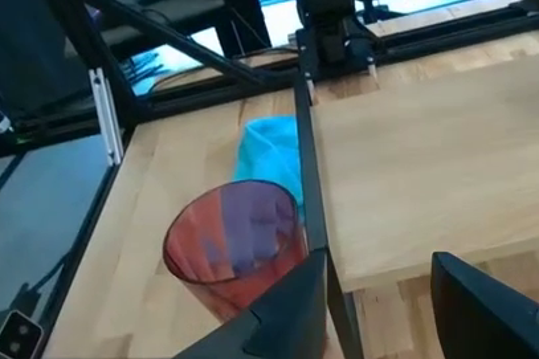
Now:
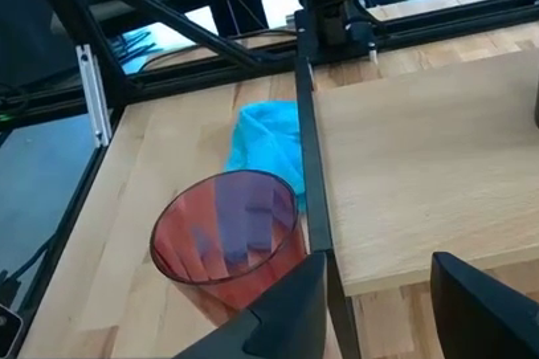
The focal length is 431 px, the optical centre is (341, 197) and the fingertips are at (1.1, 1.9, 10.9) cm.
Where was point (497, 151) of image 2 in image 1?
[488, 153]
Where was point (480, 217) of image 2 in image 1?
[471, 214]
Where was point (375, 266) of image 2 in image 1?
[371, 263]
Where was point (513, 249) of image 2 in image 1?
[505, 242]
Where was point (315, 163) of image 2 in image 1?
[313, 171]
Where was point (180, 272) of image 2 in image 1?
[190, 275]
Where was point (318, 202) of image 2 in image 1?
[315, 206]
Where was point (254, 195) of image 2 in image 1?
[258, 202]
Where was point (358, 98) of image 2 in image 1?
[355, 110]
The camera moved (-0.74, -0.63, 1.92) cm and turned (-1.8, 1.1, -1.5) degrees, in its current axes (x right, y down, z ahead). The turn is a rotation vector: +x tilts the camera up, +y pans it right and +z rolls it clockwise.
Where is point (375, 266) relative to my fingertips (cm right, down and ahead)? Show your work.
Match in image 1: (371, 263)
Lens distortion: small
With the camera's turn undone = (371, 263) rotated by (1.8, -1.1, 1.5) degrees = (361, 250)
Disparity in y = 250 − 266 = -16 px
Pixels from centre = 250 − 197 = 53 px
Depth = (focal length × move down − pixels from centre × move ahead) ÷ disparity = (431 × (-0.63) − 53 × 1.92) ÷ (-16) = (-271.53 − 101.76) ÷ (-16) = -373.29 ÷ (-16) = 23.3 cm
Right of the camera = (x − centre x) × depth ÷ focal length = (375 − 341) × 23.3 ÷ 431 = 1.8 cm
Down from the camera = (y − centre y) × depth ÷ focal length = (266 − 197) × 23.3 ÷ 431 = 3.7 cm
From the fingertips = (right, down, depth) − fingertips = (1.8, 3.7, 23.3) − (1.1, 1.9, 10.9) = (0.7, 1.8, 12.4) cm
Between the fingers? no
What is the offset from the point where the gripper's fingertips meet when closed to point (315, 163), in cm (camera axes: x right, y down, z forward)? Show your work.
Match in image 1: (313, 171)
Lens distortion: small
With the camera's turn undone = (313, 171) rotated by (1.8, -1.1, 1.5) degrees = (305, 156)
Disparity in x = 305 − 315 = -10 px
Pixels from centre = 305 − 341 = -36 px
Depth = (focal length × move right − pixels from centre × move ahead) ÷ disparity = (431 × (-0.74) − (-36) × 1.92) ÷ (-10) = (-318.94 − (-69.12)) ÷ (-10) = -249.82 ÷ (-10) = 25.0 cm
Right of the camera = (x − centre x) × depth ÷ focal length = (315 − 341) × 25.0 ÷ 431 = -1.5 cm
Down from the camera = (y − centre y) × depth ÷ focal length = (163 − 197) × 25.0 ÷ 431 = -2.0 cm
From the fingertips = (right, down, depth) − fingertips = (-1.5, -2.0, 25.0) − (1.1, 1.9, 10.9) = (-2.6, -3.9, 14.1) cm
Between the fingers? no
